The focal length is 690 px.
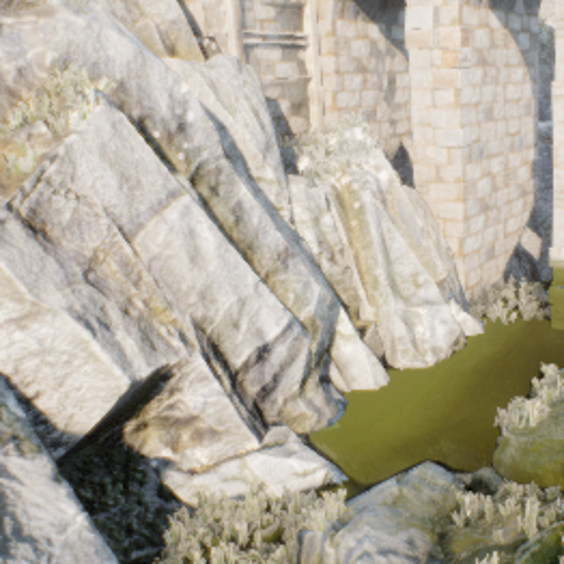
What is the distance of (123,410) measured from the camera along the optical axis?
28.0 ft

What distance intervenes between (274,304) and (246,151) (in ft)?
10.2

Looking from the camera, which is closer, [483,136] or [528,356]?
[528,356]

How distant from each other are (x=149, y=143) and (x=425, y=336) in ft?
18.6

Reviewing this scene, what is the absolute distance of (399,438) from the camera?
9.83m

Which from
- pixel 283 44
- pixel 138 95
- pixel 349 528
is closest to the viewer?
pixel 349 528

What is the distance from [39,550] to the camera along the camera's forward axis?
6760 mm

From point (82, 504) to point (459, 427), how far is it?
5.06 m

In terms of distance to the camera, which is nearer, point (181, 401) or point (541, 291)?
point (181, 401)

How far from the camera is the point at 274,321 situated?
976 cm

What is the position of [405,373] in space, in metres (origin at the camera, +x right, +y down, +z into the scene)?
(2.19, 1.58, 11.79)

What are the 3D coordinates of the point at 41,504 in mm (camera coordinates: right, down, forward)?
(-2180, 2090, 7046)

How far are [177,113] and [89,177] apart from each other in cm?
196

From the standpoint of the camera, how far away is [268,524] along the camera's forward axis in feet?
27.7

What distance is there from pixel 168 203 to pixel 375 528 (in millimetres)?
4694

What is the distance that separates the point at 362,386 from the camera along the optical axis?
11369mm

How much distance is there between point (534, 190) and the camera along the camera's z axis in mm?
16126

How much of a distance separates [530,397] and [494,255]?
548cm

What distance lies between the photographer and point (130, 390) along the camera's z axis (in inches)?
317

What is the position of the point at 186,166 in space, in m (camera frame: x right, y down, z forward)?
(-1.25, -1.60, 9.85)

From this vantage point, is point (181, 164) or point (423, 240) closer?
point (181, 164)

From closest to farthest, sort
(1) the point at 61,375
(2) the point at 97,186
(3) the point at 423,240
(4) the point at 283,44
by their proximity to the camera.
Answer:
(1) the point at 61,375
(2) the point at 97,186
(3) the point at 423,240
(4) the point at 283,44

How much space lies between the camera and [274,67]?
14099 millimetres
